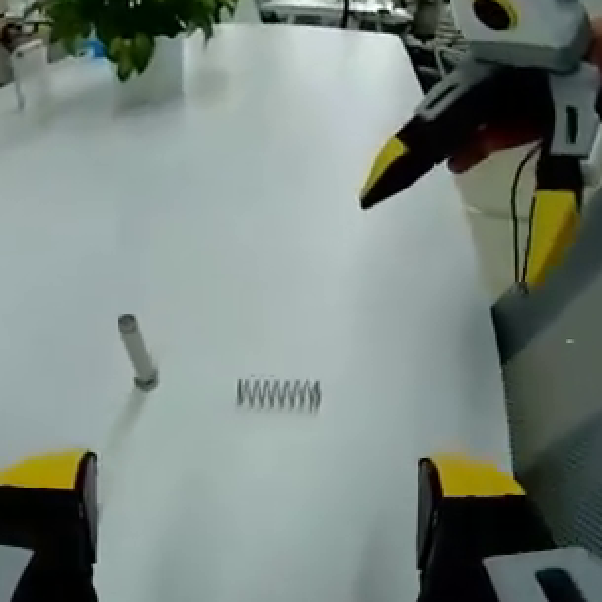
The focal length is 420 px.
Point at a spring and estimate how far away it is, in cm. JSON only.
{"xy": [257, 393], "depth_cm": 25.8}
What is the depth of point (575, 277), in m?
0.253
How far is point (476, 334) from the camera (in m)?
0.293
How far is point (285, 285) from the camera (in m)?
0.338
